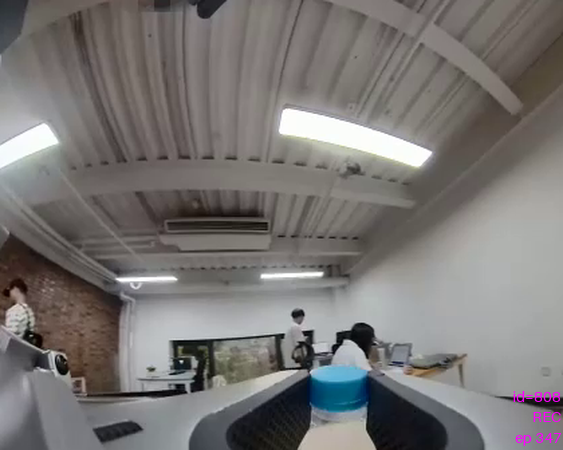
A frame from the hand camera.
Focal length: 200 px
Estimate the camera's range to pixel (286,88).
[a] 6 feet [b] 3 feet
[a]
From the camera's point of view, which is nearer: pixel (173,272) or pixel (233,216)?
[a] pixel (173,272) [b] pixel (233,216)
[b]
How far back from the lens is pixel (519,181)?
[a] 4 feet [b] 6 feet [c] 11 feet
[a]
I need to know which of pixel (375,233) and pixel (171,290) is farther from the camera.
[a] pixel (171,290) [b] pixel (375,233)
[a]
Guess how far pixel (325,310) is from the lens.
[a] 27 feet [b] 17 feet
[b]
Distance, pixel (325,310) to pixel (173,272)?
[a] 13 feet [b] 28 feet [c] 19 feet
[a]
